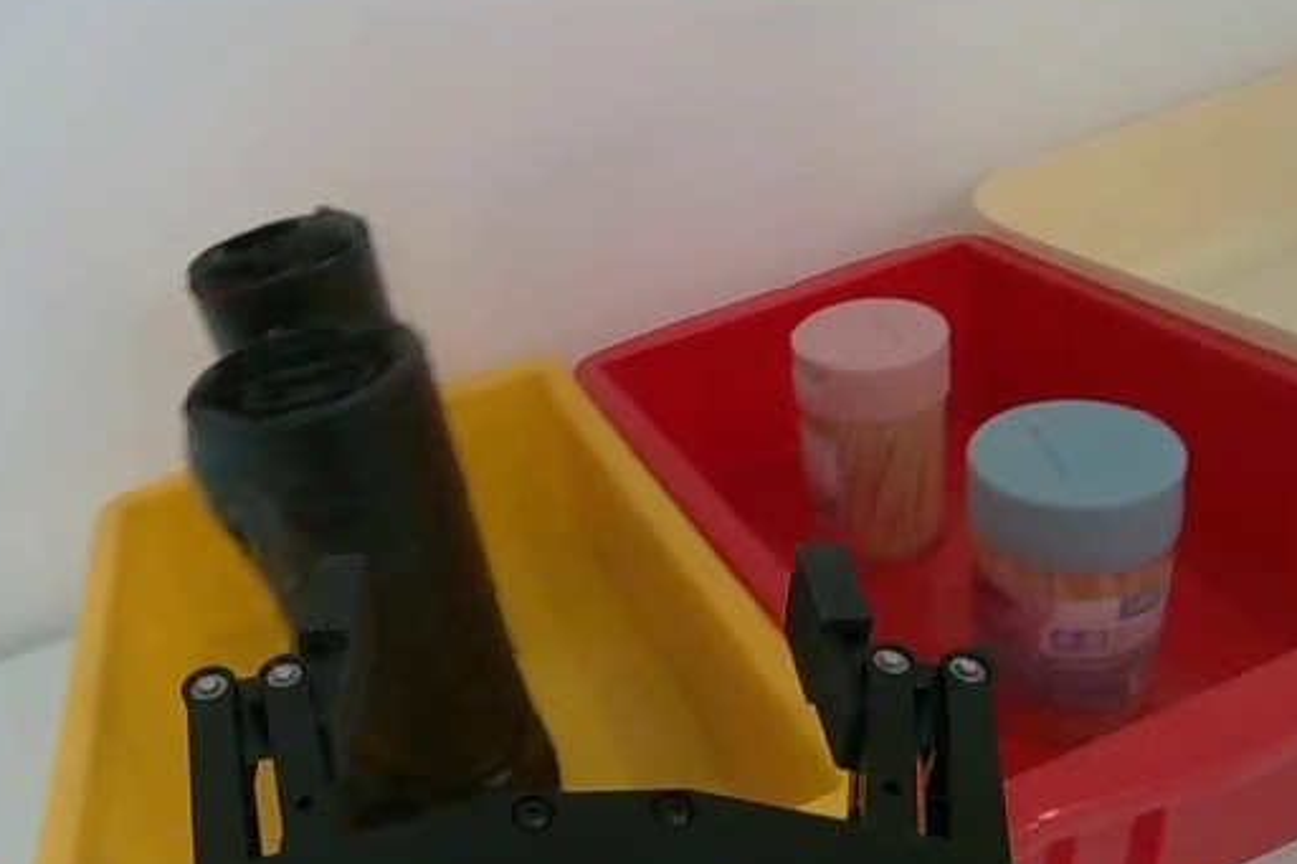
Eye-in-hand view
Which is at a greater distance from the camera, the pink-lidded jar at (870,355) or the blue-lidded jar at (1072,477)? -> My answer is the pink-lidded jar.
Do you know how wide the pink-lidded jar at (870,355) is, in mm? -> It measures about 46 mm.
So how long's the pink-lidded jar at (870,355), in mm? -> Around 90 mm long.
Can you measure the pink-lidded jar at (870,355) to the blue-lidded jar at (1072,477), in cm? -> Straight line: 9.2 cm.
